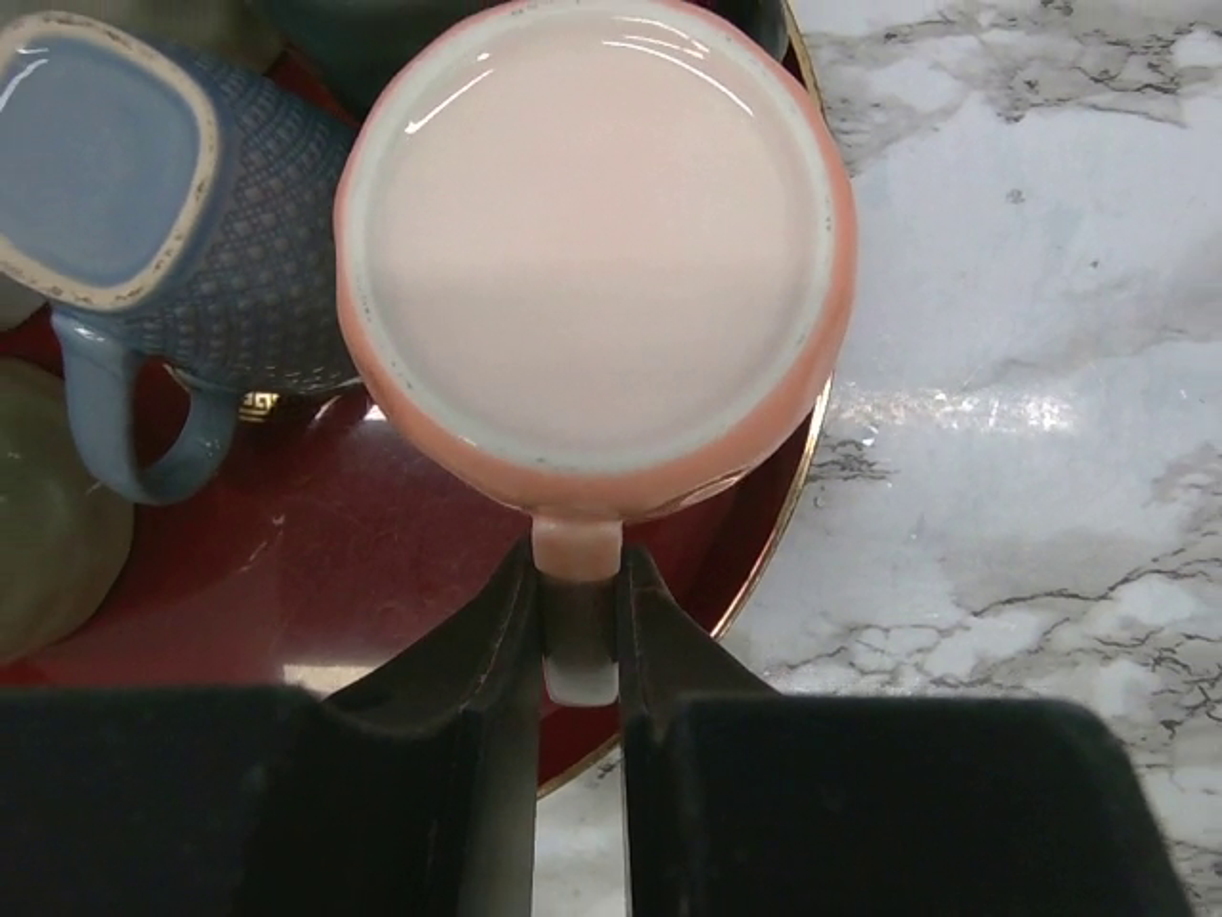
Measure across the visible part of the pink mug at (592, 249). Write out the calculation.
Actual size: about 7.8 cm
Edge pixels: (408, 65), (783, 440)
Size in the image = sqrt((783 - 408)^2 + (440 - 65)^2) = 530 px
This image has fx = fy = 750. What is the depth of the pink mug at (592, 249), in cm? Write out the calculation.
Depth = focal length * actual size / size in the image = 750 * 7.8 / 530 = 11.0 cm
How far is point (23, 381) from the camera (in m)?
0.188
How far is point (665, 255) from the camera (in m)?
0.107
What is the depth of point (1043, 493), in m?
0.203
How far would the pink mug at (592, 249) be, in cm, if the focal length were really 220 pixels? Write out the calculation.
Depth = focal length * actual size / size in the image = 220 * 7.8 / 530 = 3.2 cm
